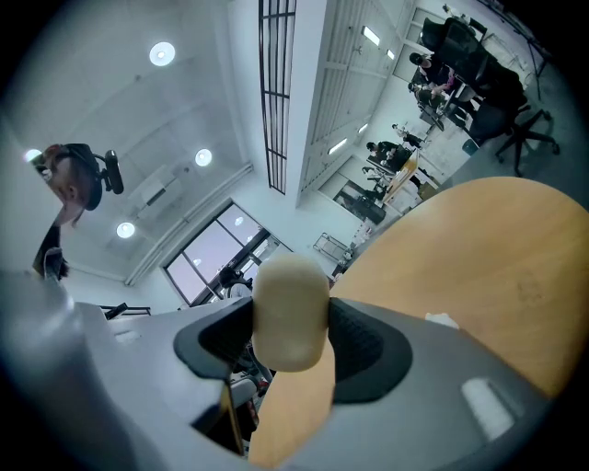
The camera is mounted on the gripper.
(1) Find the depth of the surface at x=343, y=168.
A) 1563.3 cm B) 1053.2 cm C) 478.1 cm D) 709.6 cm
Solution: C) 478.1 cm
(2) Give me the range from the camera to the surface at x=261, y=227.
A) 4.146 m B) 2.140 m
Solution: A) 4.146 m
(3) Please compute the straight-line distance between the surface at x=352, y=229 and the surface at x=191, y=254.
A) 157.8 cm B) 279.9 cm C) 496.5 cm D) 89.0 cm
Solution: C) 496.5 cm
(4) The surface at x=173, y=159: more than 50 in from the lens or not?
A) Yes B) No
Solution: A) Yes
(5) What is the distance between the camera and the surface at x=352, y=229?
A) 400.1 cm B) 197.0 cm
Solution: A) 400.1 cm
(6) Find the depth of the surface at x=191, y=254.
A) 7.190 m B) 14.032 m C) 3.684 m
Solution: C) 3.684 m
